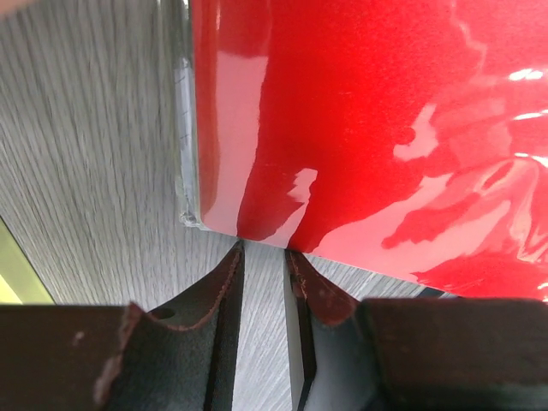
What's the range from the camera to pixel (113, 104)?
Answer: approx. 4 inches
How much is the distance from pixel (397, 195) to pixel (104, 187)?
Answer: approx. 4 inches
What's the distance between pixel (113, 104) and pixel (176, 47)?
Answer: approx. 1 inch
